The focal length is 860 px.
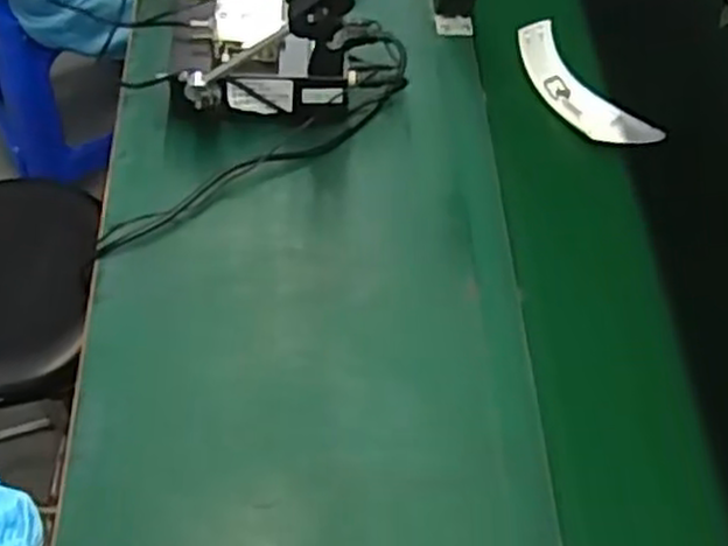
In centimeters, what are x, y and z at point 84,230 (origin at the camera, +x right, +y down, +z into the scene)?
(-35.6, -5.3, 106.7)

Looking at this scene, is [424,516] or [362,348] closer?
[424,516]

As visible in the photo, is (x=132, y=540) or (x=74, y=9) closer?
(x=132, y=540)

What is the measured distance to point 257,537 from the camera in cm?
66.5

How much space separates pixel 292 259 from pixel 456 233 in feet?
0.534

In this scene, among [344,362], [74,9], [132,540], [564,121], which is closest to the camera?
[132,540]

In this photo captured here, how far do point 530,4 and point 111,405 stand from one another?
26.56 inches

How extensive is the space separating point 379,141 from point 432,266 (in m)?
0.157

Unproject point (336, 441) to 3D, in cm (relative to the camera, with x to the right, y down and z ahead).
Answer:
(-2.3, 13.7, 71.3)

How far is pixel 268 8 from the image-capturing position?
810mm

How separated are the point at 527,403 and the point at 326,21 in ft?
1.190

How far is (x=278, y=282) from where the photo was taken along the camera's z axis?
2.598 ft

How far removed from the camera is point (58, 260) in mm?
1043

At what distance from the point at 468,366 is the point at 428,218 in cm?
16.5

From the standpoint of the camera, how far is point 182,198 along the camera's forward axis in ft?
2.684

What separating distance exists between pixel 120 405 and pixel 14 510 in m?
0.327

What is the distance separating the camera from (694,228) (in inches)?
34.05

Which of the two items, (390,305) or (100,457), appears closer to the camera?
(100,457)

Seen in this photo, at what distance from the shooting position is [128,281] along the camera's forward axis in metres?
0.765

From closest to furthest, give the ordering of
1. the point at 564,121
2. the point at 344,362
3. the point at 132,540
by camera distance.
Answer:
the point at 132,540, the point at 344,362, the point at 564,121

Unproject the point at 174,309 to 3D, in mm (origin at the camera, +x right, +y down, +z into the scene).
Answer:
(-169, 33, 759)

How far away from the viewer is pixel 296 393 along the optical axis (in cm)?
73.7

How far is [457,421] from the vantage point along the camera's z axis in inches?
28.64
